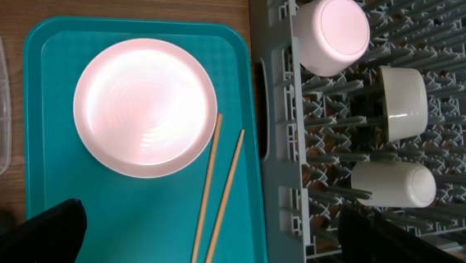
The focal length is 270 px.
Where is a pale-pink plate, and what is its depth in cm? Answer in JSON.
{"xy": [145, 107], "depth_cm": 36.9}
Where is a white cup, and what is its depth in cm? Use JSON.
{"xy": [394, 182], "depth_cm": 36.2}
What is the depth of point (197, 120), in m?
0.39
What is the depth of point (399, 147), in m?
0.48
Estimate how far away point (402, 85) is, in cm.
38.8
